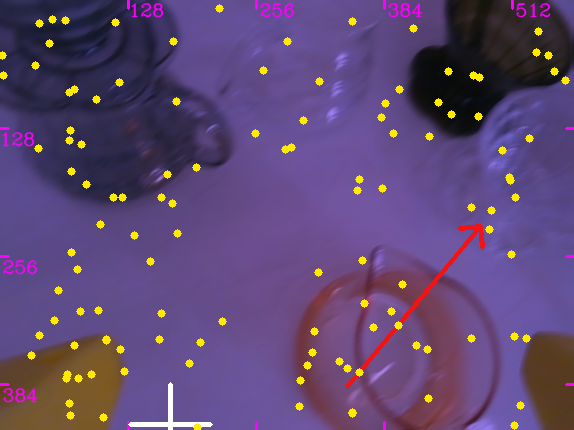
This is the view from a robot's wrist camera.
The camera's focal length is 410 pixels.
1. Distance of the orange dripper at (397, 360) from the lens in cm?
That's 27.0 cm.
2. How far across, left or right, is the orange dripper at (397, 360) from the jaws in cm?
Around 5.3 cm to the right.
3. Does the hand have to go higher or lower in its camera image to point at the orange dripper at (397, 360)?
Move down in the image.
